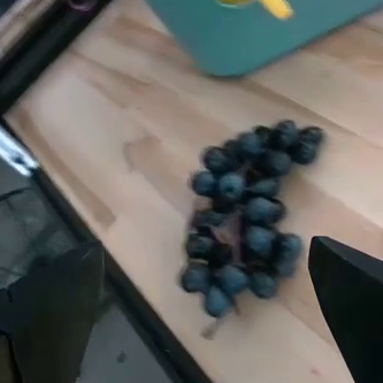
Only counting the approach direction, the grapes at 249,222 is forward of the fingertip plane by 4 inches.
